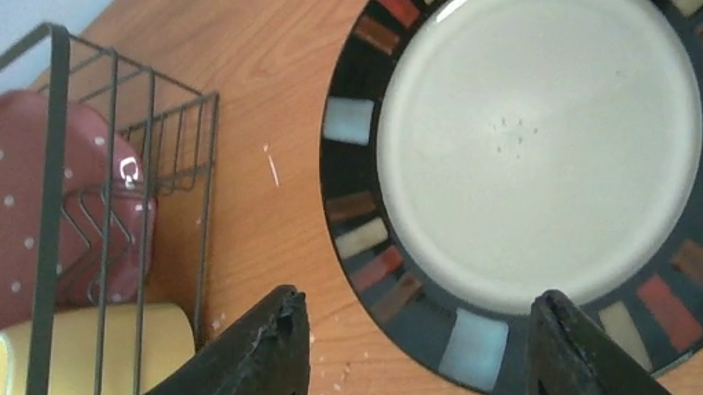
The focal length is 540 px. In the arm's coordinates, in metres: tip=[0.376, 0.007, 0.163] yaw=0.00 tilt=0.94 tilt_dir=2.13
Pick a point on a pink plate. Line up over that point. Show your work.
Pink plate: at (28, 197)
Spot straight below the gripper: (639, 287)
Gap right in the picture ≈ -0.369 m
Gap up in the picture ≈ 0.057 m
Picture right, in the arm's axes = (cos(yaw), sin(yaw)) = (cos(0.00), sin(0.00)) = (1.000, 0.000)
Picture up, in the arm's axes = (-sin(yaw), cos(yaw)) = (0.000, 1.000)
Move = gap right · picture right + gap up · picture up = -0.369 · (1.000, 0.000) + 0.057 · (0.000, 1.000) = (-0.369, 0.057) m
Goal = tip + move = (0.376, 0.007) + (-0.369, 0.057) = (0.007, 0.064) m
Distance to move = √((-0.369)² + 0.057²) = 0.373 m
Already lined up (within 0.02 m)? 0.373 ≥ 0.02, so no
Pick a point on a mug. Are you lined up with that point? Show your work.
Mug: at (69, 369)
Spot straight below the gripper: (639, 287)
Gap right in the picture ≈ -0.295 m
Gap up in the picture ≈ -0.046 m
Picture right, in the arm's axes = (cos(yaw), sin(yaw)) = (cos(0.00), sin(0.00)) = (1.000, 0.000)
Picture up, in the arm's axes = (-sin(yaw), cos(yaw)) = (0.000, 1.000)
Move = gap right · picture right + gap up · picture up = -0.295 · (1.000, 0.000) + (-0.046) · (0.000, 1.000) = (-0.295, -0.046) m
Goal = tip + move = (0.376, 0.007) + (-0.295, -0.046) = (0.081, -0.039) m
Distance to move = √((-0.295)² + (-0.046)²) = 0.299 m
Lined up (within 0.02 m)? 0.299 ≥ 0.02, so no
